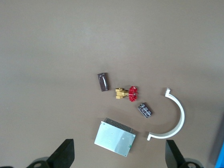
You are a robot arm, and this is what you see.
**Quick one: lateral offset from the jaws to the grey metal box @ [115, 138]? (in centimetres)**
4.1 centimeters to the left, approximately.

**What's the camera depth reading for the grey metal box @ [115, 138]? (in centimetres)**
Approximately 55.3 centimeters.

